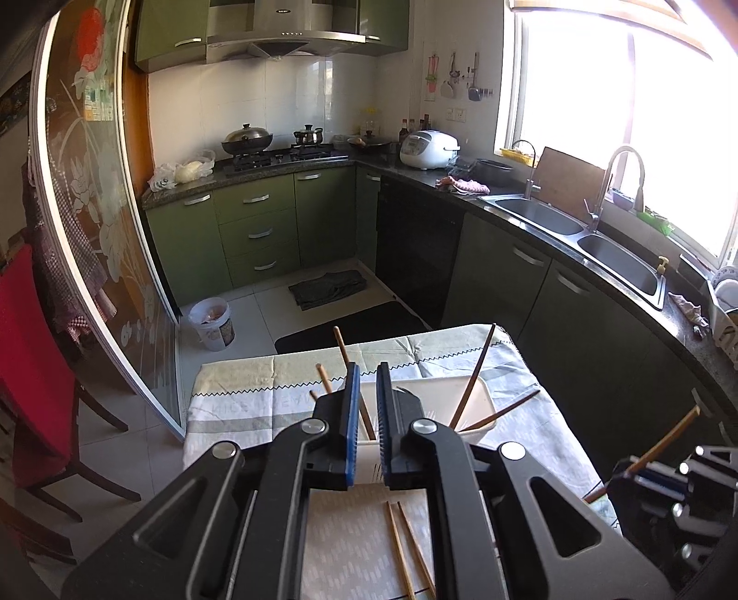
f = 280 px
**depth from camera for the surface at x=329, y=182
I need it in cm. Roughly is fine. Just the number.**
159

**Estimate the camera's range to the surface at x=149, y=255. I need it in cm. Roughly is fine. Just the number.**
117

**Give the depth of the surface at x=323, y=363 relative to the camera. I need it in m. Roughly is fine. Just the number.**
0.47

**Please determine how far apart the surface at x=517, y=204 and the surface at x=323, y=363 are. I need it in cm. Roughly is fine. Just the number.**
111

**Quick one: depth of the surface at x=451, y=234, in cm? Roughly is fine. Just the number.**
112

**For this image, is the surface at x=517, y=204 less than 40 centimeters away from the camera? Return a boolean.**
False

